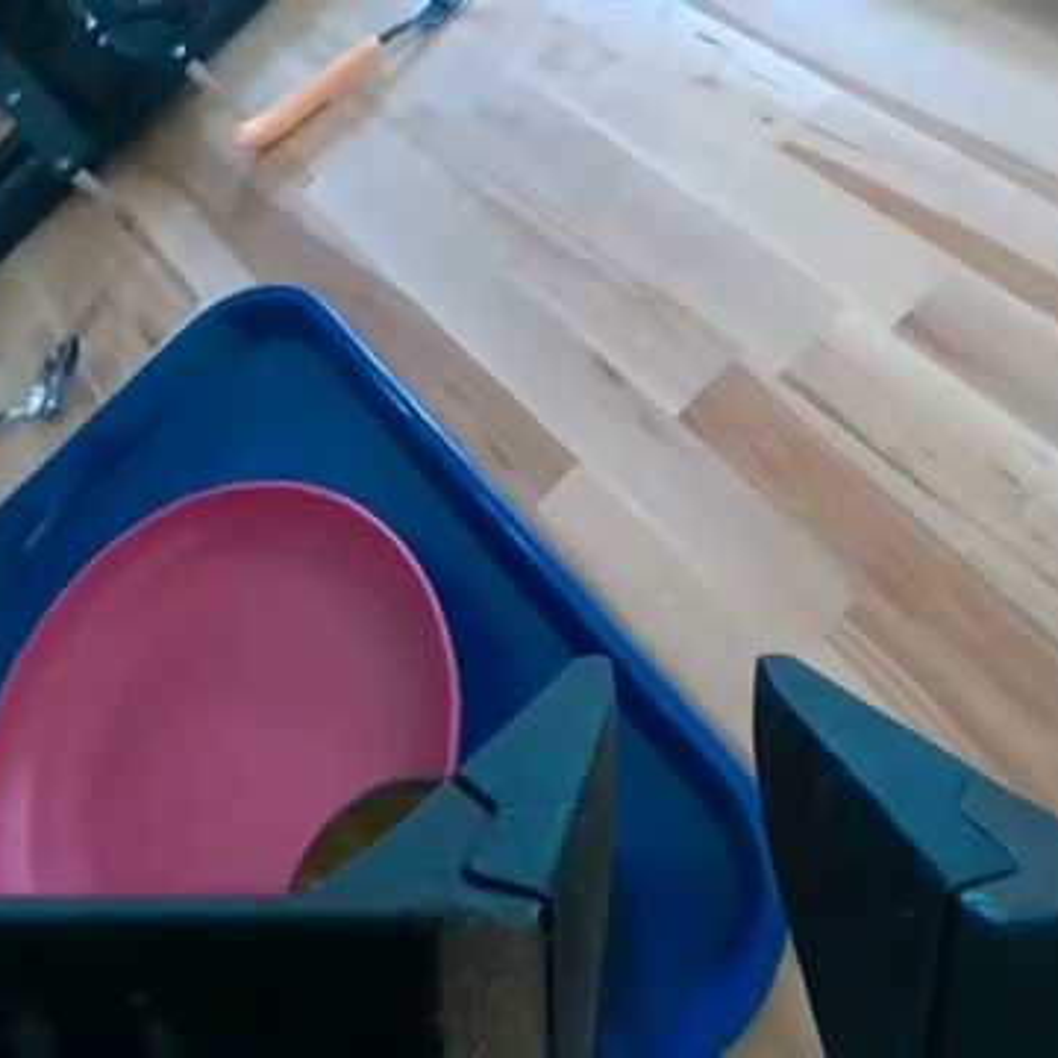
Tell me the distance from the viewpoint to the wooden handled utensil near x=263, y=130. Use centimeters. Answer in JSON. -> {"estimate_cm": 61.2}
